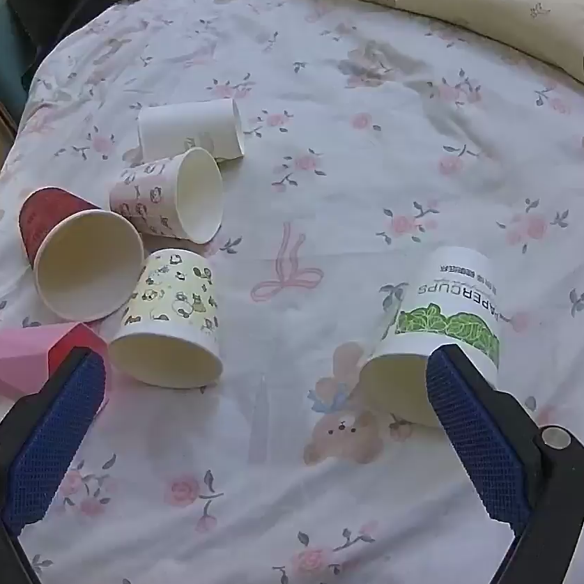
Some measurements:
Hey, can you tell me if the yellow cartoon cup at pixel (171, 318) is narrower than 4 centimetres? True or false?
False
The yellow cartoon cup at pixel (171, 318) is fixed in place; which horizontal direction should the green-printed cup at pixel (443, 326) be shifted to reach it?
Left
